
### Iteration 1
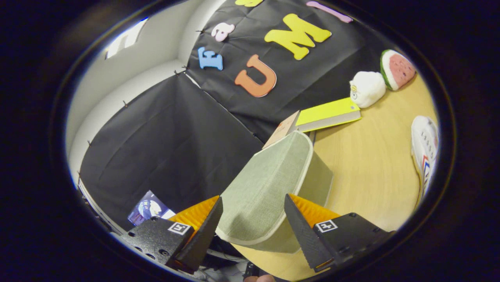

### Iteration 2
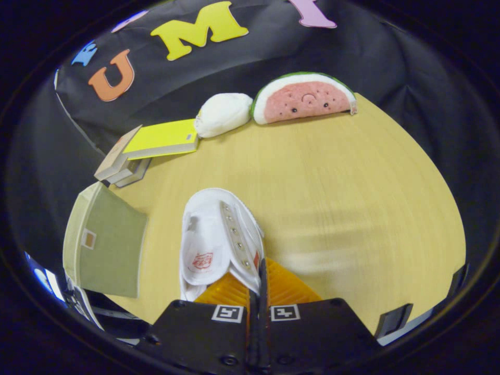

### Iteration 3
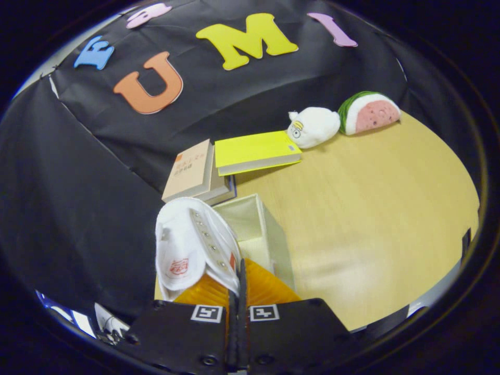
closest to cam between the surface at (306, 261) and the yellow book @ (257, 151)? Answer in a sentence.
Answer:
Comparing the surface at (306, 261) with the yellow book @ (257, 151), the nearer to the camera is the surface at (306, 261).
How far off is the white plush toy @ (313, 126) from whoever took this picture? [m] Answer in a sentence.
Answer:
In this image, the depth of the white plush toy @ (313, 126) is roughly 0.471 meters.
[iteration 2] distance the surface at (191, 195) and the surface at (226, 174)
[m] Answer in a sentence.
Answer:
distance from the surface at (191, 195) to the surface at (226, 174) is roughly 0.104 meters
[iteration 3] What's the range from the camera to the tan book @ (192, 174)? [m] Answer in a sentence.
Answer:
The depth of the tan book @ (192, 174) is 0.482 meters.
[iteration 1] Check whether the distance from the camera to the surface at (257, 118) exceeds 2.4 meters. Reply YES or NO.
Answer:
NO
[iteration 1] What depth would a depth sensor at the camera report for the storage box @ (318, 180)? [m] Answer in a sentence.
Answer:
The depth at the storage box @ (318, 180) is 0.223 meters.
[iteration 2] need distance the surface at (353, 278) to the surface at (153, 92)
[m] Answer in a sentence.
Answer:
The estimated distance from the surface at (153, 92) to the surface at (353, 278) is 0.967 meters.
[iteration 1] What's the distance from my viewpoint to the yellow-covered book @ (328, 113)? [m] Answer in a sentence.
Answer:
The yellow-covered book @ (328, 113) is at a depth of 0.404 meters.
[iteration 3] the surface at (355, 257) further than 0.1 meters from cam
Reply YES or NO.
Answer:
YES
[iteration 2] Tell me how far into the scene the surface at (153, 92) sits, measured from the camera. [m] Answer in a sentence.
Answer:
The surface at (153, 92) has a depth from the camera of 0.557 meters.
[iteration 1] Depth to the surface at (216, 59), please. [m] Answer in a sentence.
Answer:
The camera sees the surface at (216, 59) at a depth of 0.801 meters.
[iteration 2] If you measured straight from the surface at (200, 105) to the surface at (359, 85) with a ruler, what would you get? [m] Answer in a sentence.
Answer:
From the surface at (200, 105) to the surface at (359, 85) it is 0.766 meters.
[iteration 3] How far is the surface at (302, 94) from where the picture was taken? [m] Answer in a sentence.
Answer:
As far as I can tell, the surface at (302, 94) is 0.629 meters from the camera.
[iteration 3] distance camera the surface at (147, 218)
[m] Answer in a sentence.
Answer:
The camera is separated from the surface at (147, 218) by 0.801 meters.
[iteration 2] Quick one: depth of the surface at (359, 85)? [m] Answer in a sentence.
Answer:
In camera coordinates, the surface at (359, 85) has a depth of 0.508 meters.
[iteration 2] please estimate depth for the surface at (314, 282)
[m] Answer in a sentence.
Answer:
Along the camera's viewing axis, the surface at (314, 282) is 0.178 meters out.
